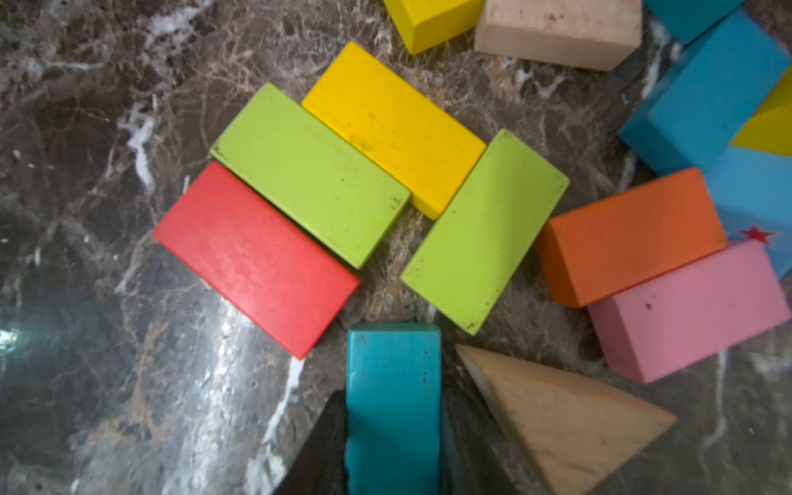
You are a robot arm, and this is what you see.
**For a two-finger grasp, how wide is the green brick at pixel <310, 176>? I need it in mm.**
30 mm

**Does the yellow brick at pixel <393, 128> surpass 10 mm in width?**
Yes

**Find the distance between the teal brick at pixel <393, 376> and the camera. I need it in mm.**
84 mm

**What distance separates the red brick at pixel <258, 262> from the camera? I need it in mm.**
87 mm

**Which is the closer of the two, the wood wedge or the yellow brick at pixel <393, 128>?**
The wood wedge

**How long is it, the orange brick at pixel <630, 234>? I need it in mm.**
62 mm

